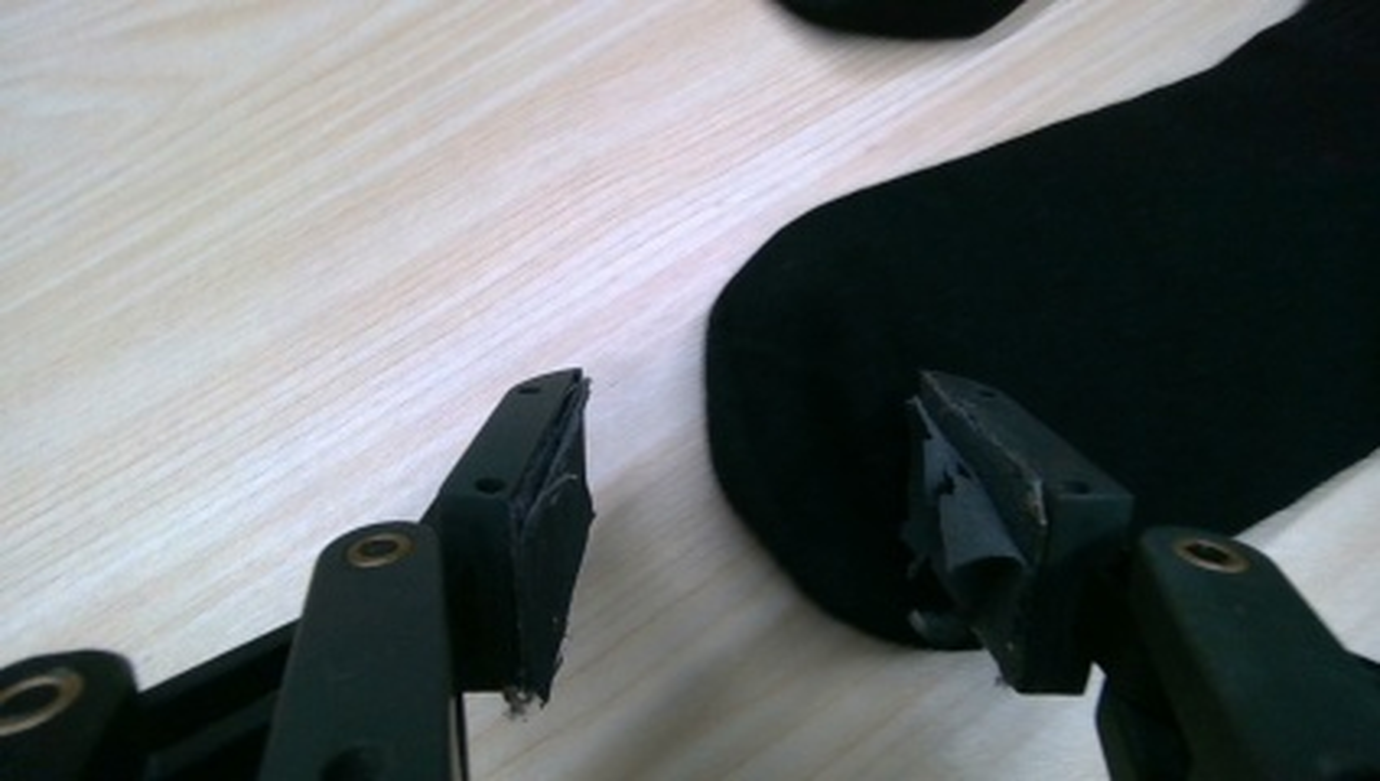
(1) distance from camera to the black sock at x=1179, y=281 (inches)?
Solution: 5.1
